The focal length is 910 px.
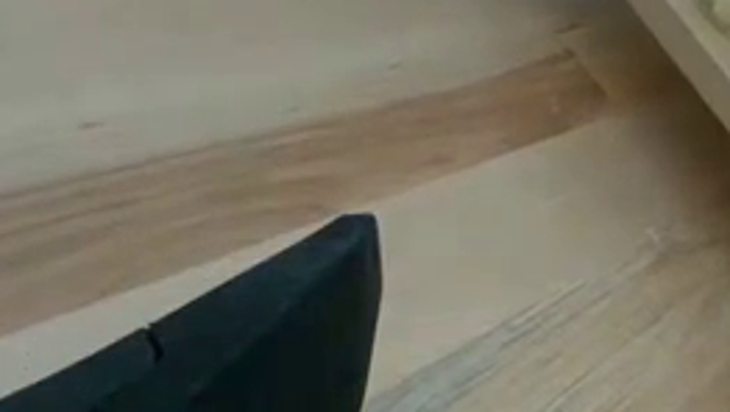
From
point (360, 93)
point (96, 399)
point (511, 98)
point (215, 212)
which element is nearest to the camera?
point (96, 399)

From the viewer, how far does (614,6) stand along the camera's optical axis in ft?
1.12

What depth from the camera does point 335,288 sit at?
9.3 cm

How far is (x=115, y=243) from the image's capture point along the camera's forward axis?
0.21 meters

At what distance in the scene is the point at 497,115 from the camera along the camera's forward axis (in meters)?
0.28

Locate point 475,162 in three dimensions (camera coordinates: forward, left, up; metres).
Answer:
(0.262, -0.032, 0.012)

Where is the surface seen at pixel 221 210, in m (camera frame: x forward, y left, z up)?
(0.220, 0.032, 0.000)

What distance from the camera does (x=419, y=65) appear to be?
0.28 m

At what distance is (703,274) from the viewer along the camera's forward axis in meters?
0.27

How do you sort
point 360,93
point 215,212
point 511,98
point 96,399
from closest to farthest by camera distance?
1. point 96,399
2. point 215,212
3. point 360,93
4. point 511,98

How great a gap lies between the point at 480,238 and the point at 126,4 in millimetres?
110

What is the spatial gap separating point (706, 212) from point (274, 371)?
244 mm

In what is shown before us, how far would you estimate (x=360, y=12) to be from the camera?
0.913ft

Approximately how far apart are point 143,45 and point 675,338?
16.5 cm

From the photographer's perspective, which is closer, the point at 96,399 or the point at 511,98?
the point at 96,399

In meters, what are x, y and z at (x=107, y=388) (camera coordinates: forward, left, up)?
(0.072, 0.018, -0.013)

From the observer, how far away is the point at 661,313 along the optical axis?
25.8cm

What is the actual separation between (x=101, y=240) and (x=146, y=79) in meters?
0.05

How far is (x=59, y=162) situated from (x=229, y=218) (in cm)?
3.7

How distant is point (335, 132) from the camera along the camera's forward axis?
24.7cm

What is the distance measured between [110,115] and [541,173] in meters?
0.12
